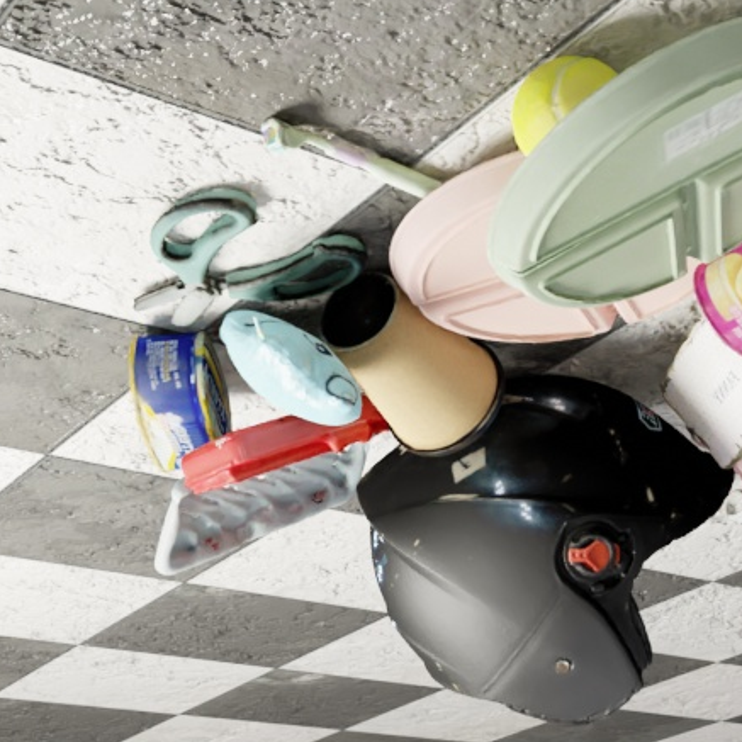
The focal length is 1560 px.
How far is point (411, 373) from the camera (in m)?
1.020
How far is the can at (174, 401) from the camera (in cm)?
110.6
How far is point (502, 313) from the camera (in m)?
0.965
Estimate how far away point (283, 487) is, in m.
1.102
